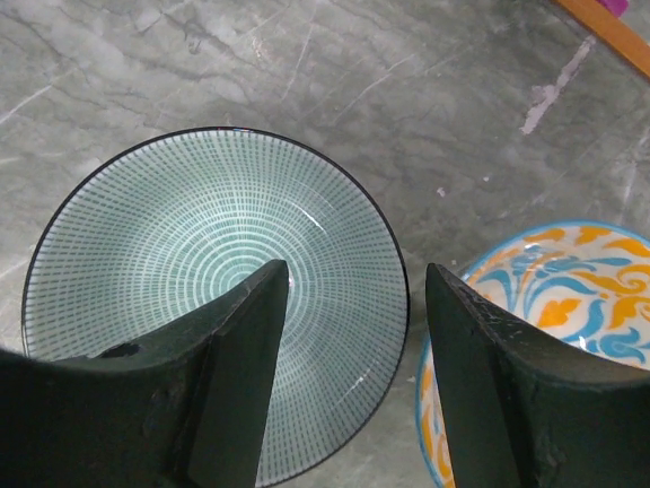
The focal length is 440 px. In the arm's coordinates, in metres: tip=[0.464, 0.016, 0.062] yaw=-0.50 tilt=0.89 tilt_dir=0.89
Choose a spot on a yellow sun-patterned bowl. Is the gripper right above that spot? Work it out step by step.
Yellow sun-patterned bowl: pixel (590, 284)
Spot straight below the gripper: (363, 275)
Error right in the image ≈ 0.104 m
Error up in the image ≈ -0.009 m
Image right, in the arm's axes = (cos(yaw), sin(yaw)) = (cos(-0.50), sin(-0.50)) = (0.878, -0.479)
Image up, in the arm's axes = (-sin(yaw), cos(yaw)) = (0.479, 0.878)
Move = error right * image right + error up * image up = 0.104 * (0.878, -0.479) + (-0.009) * (0.479, 0.878) = (0.087, -0.058) m
Target = tip + move = (0.464, 0.016) + (0.087, -0.058) = (0.551, -0.042) m
Distance to move = sqrt(0.087^2 + (-0.058)^2) = 0.105 m
Lined up (within 0.02 m)? 0.105 >= 0.02, so no
